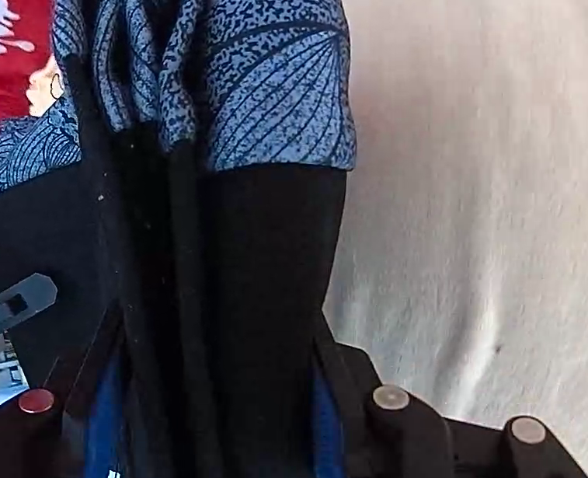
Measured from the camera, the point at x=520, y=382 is 0.164 m away.
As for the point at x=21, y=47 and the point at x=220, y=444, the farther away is the point at x=21, y=47.
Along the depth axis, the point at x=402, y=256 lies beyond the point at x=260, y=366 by 0.103 m.
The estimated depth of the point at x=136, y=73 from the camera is 0.098 m.
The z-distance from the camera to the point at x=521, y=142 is 0.156 m.
